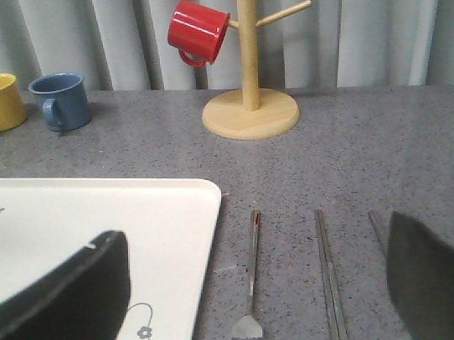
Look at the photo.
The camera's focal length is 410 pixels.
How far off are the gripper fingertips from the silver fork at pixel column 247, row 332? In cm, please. 24.1
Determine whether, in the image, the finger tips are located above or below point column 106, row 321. above
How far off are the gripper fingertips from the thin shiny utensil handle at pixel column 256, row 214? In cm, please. 32.6
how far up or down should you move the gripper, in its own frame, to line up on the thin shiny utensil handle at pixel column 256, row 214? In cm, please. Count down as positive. 15.4
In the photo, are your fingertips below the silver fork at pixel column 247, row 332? no
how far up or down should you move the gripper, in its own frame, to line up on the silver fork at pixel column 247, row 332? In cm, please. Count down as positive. 18.3
